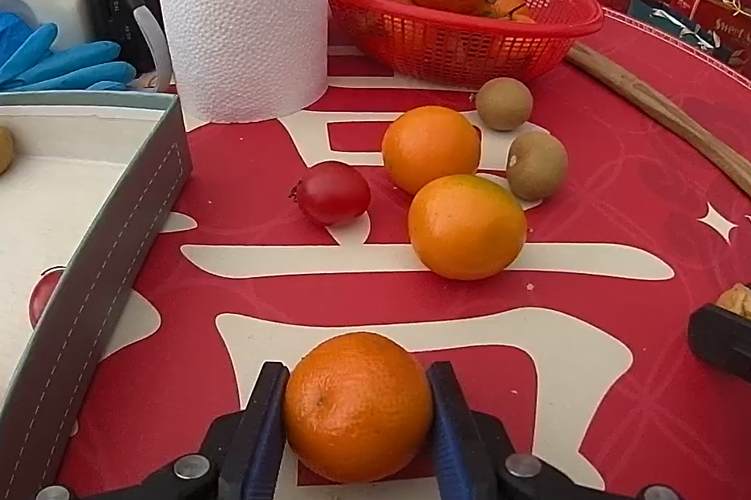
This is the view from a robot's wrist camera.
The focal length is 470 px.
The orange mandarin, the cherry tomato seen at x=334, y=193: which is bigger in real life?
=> the orange mandarin
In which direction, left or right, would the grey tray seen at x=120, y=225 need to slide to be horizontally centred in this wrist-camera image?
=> right
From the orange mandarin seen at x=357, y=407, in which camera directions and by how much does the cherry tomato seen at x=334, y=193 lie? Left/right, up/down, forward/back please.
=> 7 mm left / 52 mm up / 59 mm forward
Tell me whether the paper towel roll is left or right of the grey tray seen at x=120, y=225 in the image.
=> right
